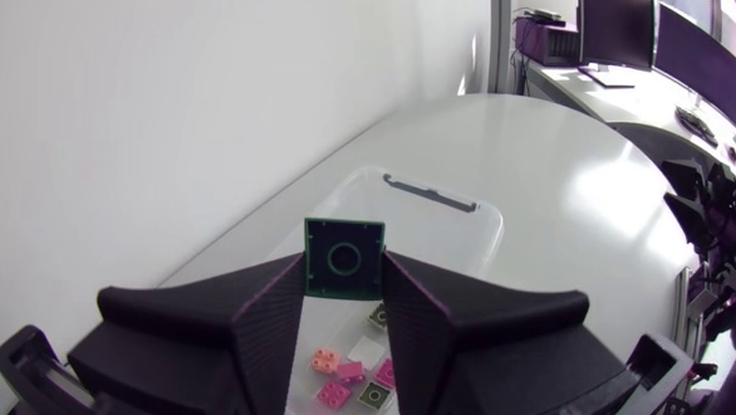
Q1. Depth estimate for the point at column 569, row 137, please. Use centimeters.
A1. Looks like 63.8 centimeters.

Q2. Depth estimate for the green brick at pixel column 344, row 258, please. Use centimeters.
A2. Looks like 10.9 centimeters.

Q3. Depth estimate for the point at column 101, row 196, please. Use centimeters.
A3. Looks like 31.5 centimeters.

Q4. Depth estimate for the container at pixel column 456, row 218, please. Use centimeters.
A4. Looks like 32.3 centimeters.

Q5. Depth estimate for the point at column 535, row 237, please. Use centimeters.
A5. Looks like 45.2 centimeters.

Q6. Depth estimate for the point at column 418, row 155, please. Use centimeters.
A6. Looks like 65.2 centimeters.

